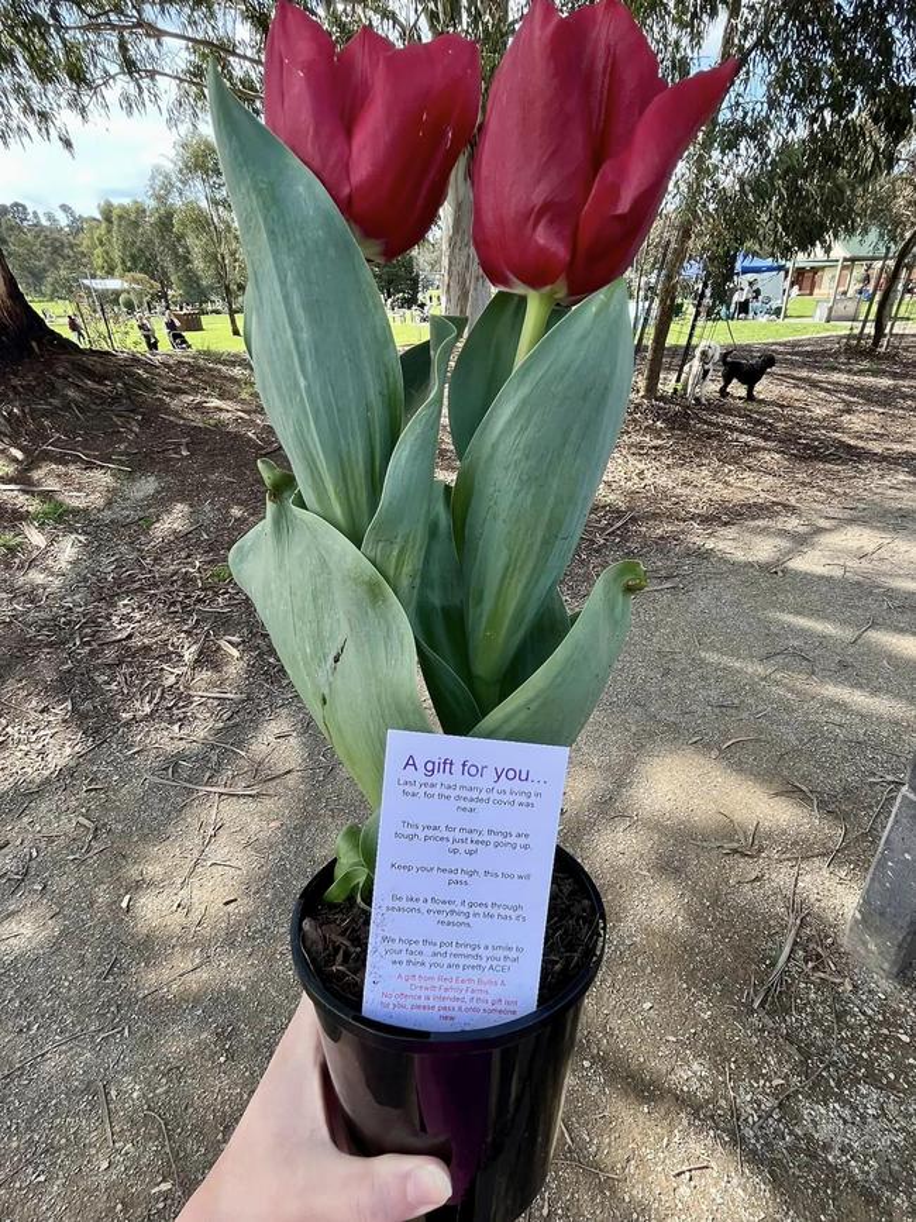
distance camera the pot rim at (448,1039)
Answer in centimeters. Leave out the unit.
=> 34.8
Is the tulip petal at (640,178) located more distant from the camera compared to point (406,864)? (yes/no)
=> No.
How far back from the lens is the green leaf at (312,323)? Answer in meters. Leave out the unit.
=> 0.300
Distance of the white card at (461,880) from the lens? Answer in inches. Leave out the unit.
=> 13.2
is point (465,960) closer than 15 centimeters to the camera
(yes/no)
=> No.
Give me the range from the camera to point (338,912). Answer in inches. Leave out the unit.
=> 16.5
